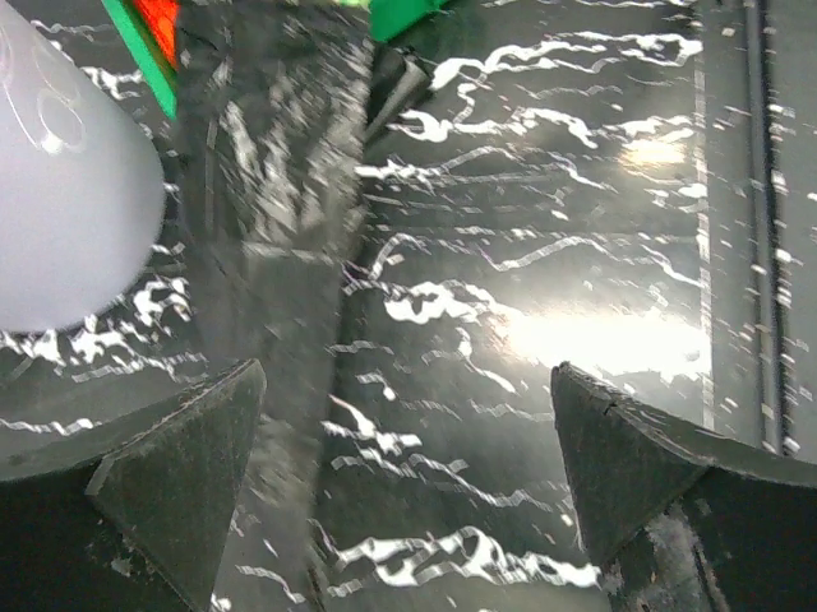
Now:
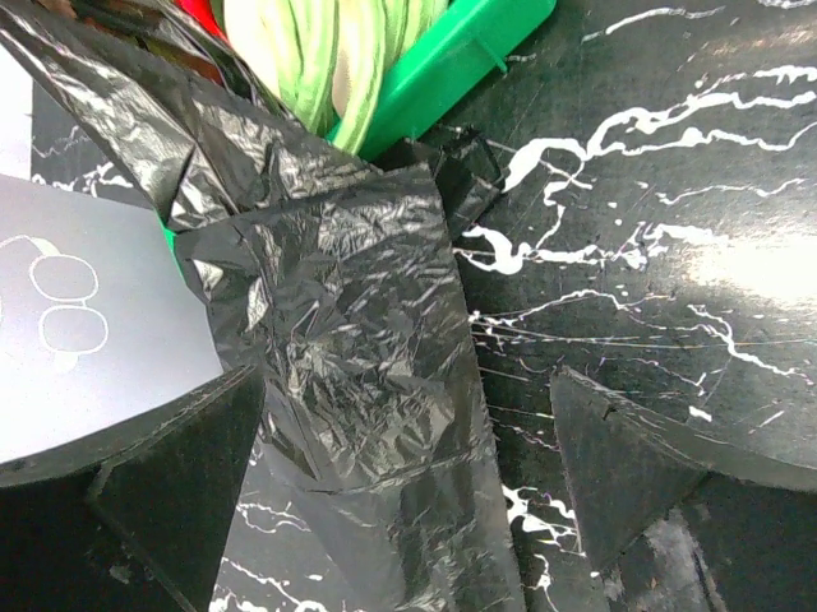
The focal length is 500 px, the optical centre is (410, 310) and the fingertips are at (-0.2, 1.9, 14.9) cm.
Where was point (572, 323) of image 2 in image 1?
[478, 168]
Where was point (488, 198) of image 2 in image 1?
[420, 92]
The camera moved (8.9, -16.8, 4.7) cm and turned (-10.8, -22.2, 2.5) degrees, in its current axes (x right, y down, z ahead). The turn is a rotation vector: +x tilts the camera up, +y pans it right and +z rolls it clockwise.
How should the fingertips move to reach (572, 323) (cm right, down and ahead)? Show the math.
Match in image 1: (478, 168)
Lens distortion: small
With the camera's turn undone = (478, 168) rotated by (10.8, 22.2, -2.5) degrees = (704, 19)
Shift in y = 19 − 323 = -304 px
Pixels from centre = 19 − 310 = -291 px
Depth = (focal length × move down − pixels from centre × move ahead) / shift = (500 × (-16.8) − (-291) × 4.7) / (-304) = (-8400 − (-1367.7)) / (-304) = -7032.3 / (-304) = 23.1 cm
Right of the camera = (x − centre x) × depth / focal length = (572 − 410) × 23.1 / 500 = 7.5 cm
Down from the camera = (y − centre y) × depth / focal length = (323 − 310) × 23.1 / 500 = 0.6 cm
From the fingertips = (right, down, depth) − fingertips = (7.5, 0.6, 23.1) − (-0.2, 1.9, 14.9) = (7.7, -1.3, 8.2) cm
Would the fingertips close on that exact spot? no
